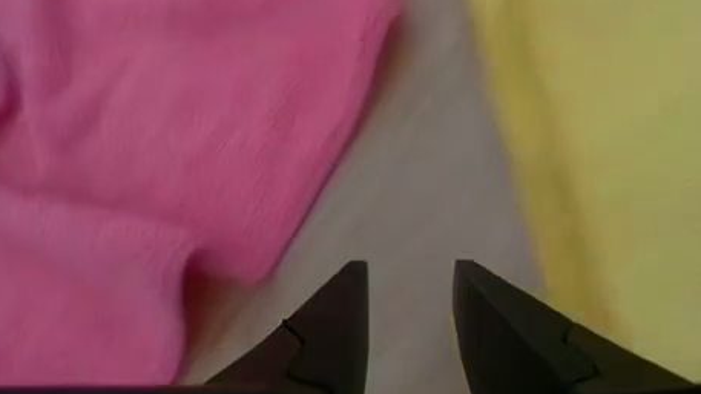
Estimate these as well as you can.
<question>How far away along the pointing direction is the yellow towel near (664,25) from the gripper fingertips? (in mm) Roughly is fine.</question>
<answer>53mm</answer>
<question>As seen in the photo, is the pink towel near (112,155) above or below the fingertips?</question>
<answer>Above</answer>
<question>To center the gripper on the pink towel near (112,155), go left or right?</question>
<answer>Left</answer>
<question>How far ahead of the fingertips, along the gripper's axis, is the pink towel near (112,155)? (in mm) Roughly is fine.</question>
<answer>101mm</answer>
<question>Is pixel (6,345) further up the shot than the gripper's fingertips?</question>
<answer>No</answer>
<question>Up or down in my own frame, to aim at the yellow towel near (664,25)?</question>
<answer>Up</answer>
